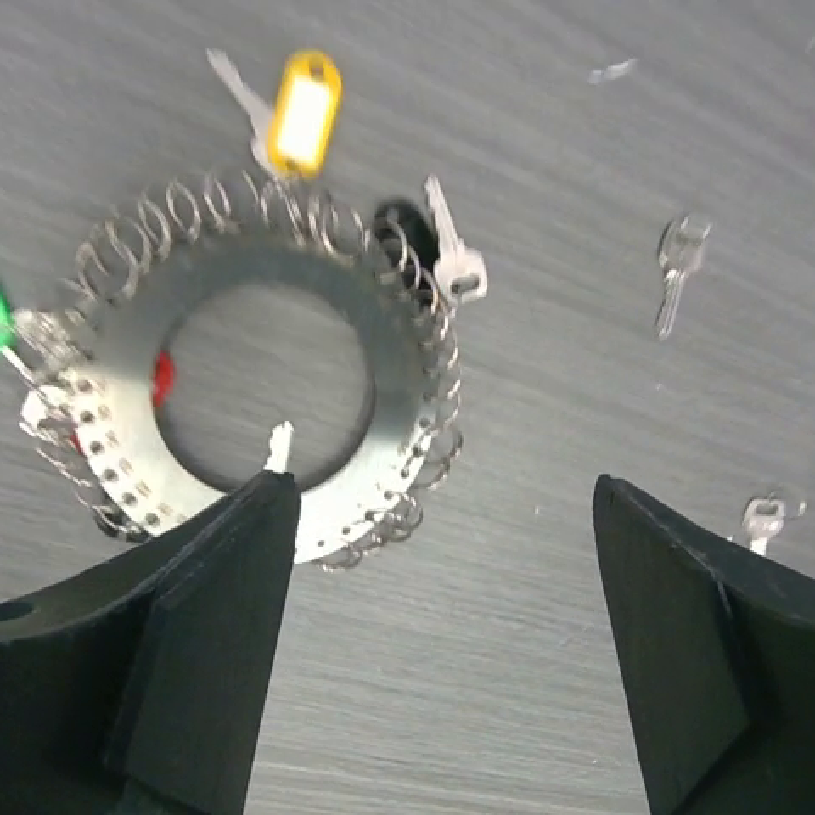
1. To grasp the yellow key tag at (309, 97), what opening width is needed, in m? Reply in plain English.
Width-wise, the yellow key tag at (309, 97) comes in at 0.022 meters.
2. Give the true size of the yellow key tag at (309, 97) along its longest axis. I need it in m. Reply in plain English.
Tip to tip, the yellow key tag at (309, 97) measures about 0.049 meters.
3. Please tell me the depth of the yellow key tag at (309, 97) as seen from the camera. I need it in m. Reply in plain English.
The yellow key tag at (309, 97) sits 0.254 meters from the camera.
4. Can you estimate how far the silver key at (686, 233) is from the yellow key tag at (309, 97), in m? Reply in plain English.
From the yellow key tag at (309, 97) to the silver key at (686, 233) it is 0.181 meters.
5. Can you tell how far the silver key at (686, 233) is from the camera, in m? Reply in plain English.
The estimated depth of the silver key at (686, 233) from the camera is 0.317 meters.
